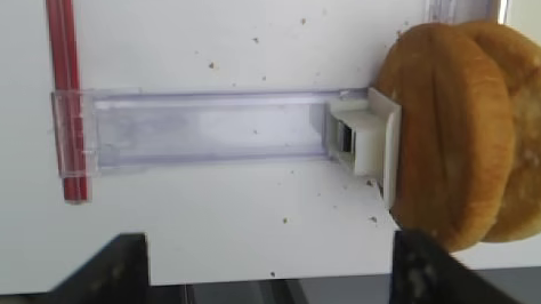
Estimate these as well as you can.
For the smooth golden-brown bun halves, what's the left/right correction for the gripper? Reply in plain English.
From here, 69mm to the right.
the depth at the smooth golden-brown bun halves? Reply in plain English.
The smooth golden-brown bun halves sit about 179mm away.
How big a vertical shift, in the gripper frame, aims the gripper at the smooth golden-brown bun halves? Reply in plain English.
Offset is 3mm up.
